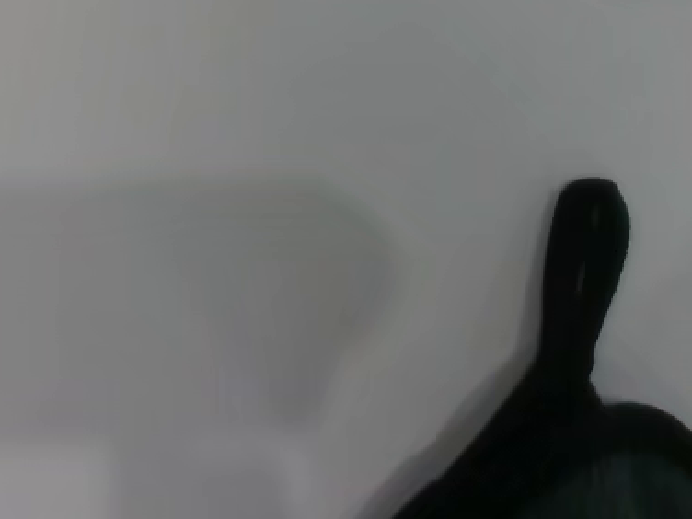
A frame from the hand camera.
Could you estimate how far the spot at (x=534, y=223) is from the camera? Its depth is about 0.240 m.
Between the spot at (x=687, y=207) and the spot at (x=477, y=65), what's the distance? About 0.054 m.
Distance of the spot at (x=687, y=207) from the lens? I'd say 0.245 m.
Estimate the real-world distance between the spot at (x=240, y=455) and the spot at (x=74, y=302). It comes to 0.045 m.
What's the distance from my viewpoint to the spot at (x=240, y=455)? The depth is 0.220 m.
